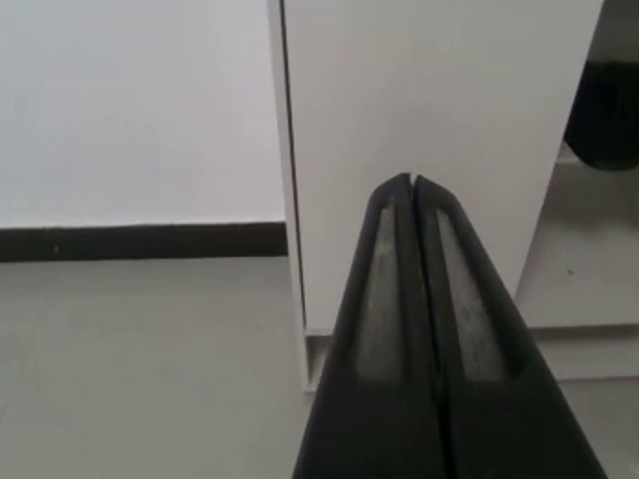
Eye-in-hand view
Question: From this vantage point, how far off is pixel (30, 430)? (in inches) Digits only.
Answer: 33.5

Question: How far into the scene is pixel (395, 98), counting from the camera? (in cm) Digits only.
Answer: 50.6

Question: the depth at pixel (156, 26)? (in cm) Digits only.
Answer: 76.9

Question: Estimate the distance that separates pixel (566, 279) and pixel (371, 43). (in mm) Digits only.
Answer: 516

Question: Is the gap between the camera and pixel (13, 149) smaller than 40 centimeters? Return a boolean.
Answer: false

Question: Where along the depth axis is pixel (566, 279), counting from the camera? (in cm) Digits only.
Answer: 82.6

